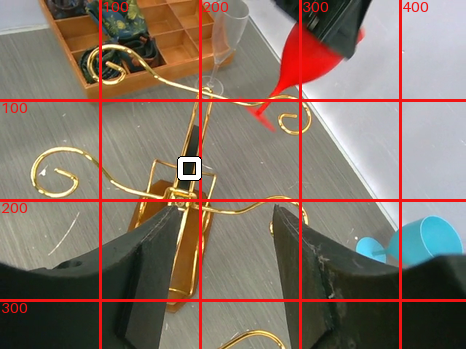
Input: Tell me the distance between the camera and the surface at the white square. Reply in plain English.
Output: I'd estimate 257mm.
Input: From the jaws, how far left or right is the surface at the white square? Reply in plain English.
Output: Maybe 33mm to the left.
